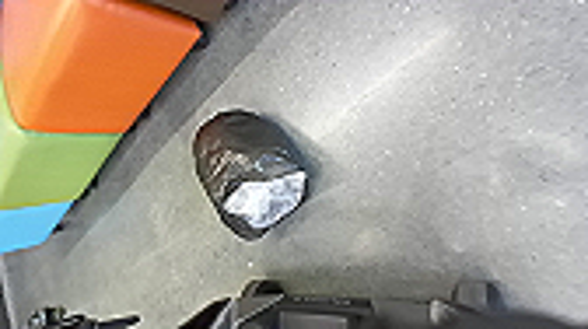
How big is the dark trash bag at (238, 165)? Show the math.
True span ≈ 33.7 cm
Edge pixels: (202, 126), (282, 214)
Span in pixels = √((282 − 202)² + (214 − 126)²) = 119 px
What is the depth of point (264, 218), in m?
0.910
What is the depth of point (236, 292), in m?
1.104
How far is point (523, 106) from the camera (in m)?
0.623
